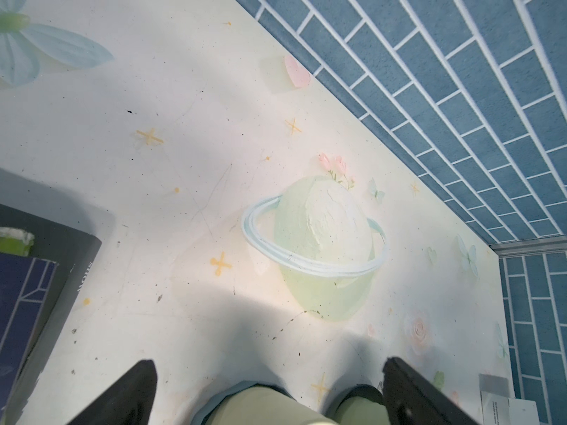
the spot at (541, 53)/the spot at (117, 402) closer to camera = spot at (117, 402)
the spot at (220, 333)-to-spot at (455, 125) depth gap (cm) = 24
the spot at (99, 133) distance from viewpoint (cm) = 21
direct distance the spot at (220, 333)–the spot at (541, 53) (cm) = 52
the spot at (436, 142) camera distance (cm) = 50
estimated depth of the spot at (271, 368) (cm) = 24
